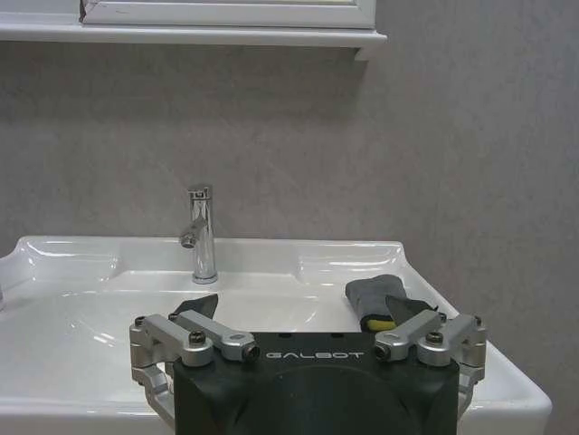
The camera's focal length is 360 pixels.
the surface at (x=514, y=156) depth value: 28.8 inches
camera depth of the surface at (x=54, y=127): 28.3 inches
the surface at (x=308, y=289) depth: 26.8 inches
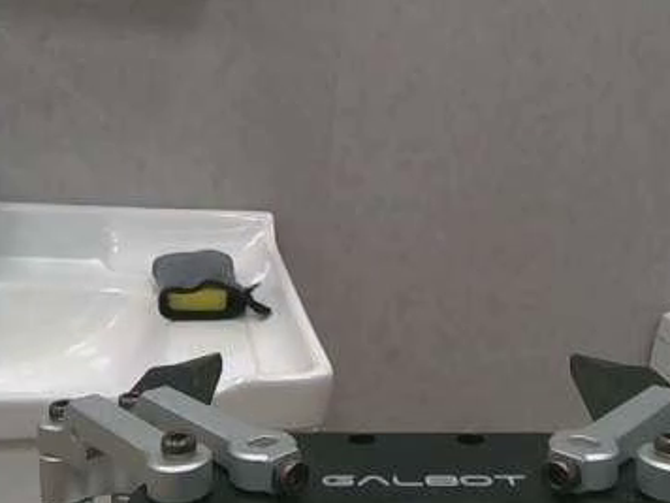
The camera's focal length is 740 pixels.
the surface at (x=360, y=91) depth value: 41.0 inches
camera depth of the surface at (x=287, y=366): 26.1 inches
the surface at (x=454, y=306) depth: 46.0 inches
